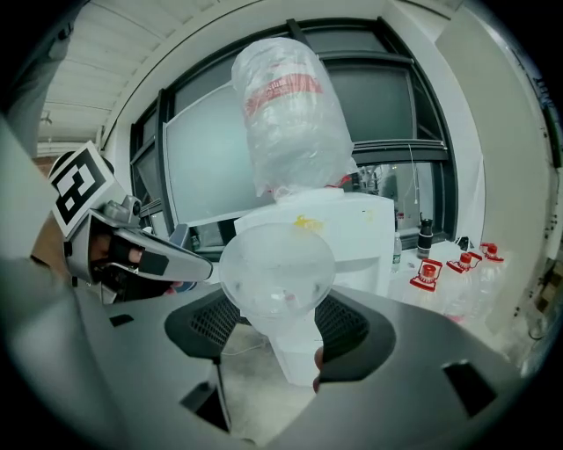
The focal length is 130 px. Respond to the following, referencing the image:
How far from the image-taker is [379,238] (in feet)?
0.631

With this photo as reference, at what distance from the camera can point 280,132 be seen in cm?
23.4

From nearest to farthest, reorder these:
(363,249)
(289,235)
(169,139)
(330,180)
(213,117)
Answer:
(289,235) < (363,249) < (330,180) < (213,117) < (169,139)

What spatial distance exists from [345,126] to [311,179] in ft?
0.502

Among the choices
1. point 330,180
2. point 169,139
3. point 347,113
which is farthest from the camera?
point 169,139

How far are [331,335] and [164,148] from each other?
6.265 ft

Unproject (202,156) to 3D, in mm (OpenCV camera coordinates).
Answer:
(-695, -576, 1029)

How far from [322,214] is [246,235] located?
0.498 ft

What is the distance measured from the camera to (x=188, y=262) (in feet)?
0.387

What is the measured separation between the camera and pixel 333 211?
0.203m

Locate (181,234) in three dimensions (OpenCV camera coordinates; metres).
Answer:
(-0.673, 0.092, 0.785)

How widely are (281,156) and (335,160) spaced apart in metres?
0.116

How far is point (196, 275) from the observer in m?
0.126

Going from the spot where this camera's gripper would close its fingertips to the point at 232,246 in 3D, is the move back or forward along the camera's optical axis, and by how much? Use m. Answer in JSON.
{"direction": "back", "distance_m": 0.023}

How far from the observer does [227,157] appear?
977 millimetres

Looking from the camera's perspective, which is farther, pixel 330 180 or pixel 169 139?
pixel 169 139

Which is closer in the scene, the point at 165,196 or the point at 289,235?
the point at 289,235

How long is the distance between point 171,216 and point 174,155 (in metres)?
0.682

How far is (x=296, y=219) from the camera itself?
222mm

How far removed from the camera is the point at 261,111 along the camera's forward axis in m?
0.235

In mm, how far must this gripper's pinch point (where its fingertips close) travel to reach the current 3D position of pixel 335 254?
150

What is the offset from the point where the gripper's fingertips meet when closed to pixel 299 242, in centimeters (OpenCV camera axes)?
(2.1, -3.8, -1.4)

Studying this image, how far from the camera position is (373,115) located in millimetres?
677

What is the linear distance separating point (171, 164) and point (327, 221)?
1.682 m

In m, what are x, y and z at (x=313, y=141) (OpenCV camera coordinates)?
(0.066, -0.157, 0.234)

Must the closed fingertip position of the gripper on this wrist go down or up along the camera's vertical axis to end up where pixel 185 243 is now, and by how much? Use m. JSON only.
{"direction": "down", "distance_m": 0.091}

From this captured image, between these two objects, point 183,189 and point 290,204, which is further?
point 183,189
